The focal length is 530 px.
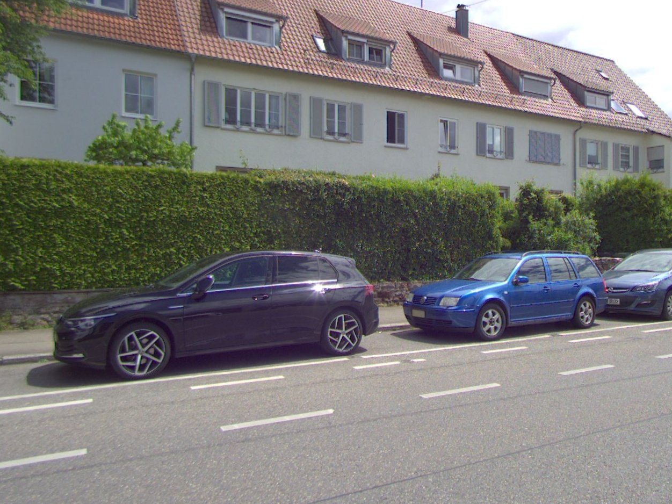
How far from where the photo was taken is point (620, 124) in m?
28.6

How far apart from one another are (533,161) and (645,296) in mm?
16778

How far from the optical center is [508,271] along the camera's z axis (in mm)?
8988

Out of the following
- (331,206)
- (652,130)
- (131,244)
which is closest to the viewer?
(131,244)

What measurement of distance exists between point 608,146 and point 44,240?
1128 inches

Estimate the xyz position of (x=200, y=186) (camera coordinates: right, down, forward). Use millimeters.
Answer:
(-2643, -1234, 10639)

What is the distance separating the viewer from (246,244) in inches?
431

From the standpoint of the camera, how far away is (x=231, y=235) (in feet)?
35.6

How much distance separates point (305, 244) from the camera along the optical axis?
11.6 metres

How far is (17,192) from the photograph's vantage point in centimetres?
930

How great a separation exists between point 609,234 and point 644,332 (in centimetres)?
1056

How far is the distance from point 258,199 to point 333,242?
6.19ft

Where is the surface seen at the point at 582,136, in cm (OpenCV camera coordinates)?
(1342, -606, 2760)

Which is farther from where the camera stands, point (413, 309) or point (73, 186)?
point (73, 186)

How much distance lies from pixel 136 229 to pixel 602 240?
51.3ft

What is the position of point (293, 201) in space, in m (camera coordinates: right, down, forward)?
(-0.88, -1.05, 11.39)

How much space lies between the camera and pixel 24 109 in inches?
653

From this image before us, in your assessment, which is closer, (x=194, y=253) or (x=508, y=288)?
(x=508, y=288)

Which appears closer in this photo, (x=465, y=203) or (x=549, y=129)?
(x=465, y=203)

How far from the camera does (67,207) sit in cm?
960

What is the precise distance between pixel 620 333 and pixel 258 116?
18418mm

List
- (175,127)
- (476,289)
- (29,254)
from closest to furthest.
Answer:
(476,289) → (29,254) → (175,127)

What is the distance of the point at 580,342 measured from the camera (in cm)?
818
